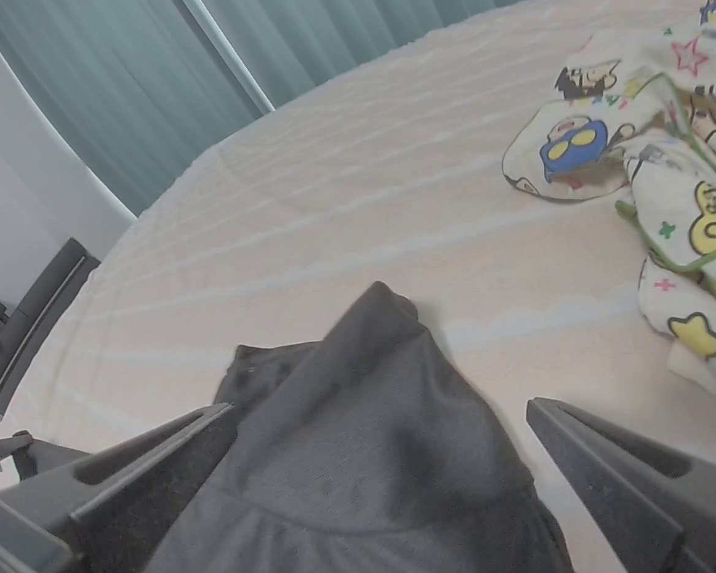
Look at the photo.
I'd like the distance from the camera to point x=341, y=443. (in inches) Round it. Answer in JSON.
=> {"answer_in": 6}
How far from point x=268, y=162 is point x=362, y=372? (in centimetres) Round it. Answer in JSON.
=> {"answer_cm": 53}
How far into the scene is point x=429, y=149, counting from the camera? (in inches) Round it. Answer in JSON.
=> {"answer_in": 12}
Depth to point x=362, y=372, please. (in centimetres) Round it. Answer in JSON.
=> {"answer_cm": 15}
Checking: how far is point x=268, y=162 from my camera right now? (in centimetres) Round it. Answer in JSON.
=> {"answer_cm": 57}
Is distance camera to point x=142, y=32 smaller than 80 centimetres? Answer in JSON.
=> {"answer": false}
